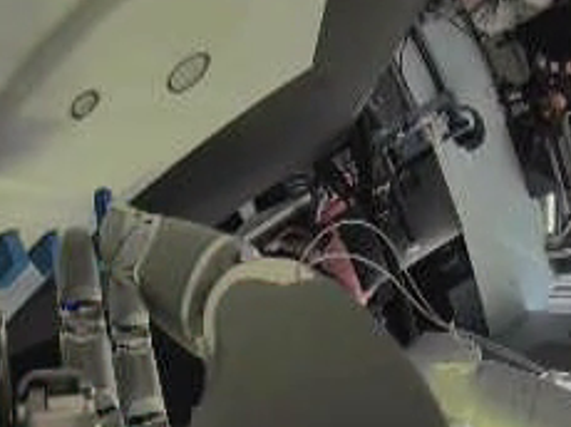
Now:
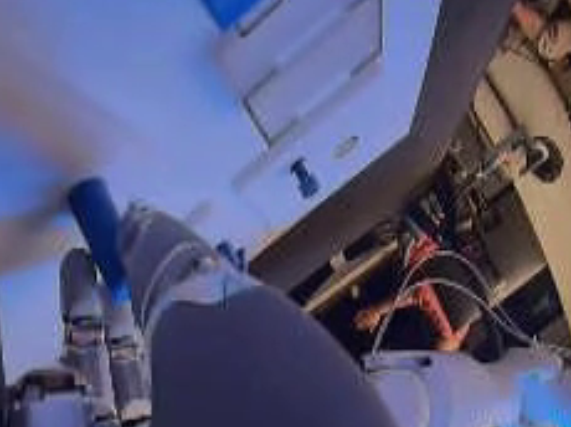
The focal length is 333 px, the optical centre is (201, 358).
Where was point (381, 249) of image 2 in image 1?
[292, 203]
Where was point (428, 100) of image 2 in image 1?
[341, 20]
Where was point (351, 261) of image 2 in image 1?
[262, 213]
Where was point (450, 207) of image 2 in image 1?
[367, 167]
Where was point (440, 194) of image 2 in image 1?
[356, 152]
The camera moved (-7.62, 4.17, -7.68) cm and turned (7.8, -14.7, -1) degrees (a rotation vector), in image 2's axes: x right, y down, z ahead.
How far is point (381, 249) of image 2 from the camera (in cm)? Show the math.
In image 1: (292, 203)
Lens distortion: too large to triangulate
Estimated depth ≈ 141.5 cm
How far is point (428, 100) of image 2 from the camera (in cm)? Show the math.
In image 1: (341, 20)
Lens distortion: too large to triangulate
Estimated depth ≈ 22.9 cm
